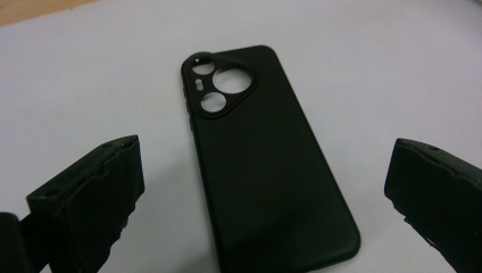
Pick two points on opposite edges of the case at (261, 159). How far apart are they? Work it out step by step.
Actual size ~ 7.5 cm
Opposite edges: (201, 172), (319, 148)
Size in pixels = sqrt((319 - 201)**2 + (172 - 148)**2) = 120 px
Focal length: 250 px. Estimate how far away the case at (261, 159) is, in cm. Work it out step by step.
Distance from the camera = focal length * actual size / size in pixels = 250 * 7.5 / 120 = 15.6 cm
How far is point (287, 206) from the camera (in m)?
0.138
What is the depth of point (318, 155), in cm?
15.3
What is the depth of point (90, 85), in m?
0.188
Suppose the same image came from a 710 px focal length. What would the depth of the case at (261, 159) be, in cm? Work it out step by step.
Distance from the camera = focal length * actual size / size in pixels = 710 * 7.5 / 120 = 44.4 cm
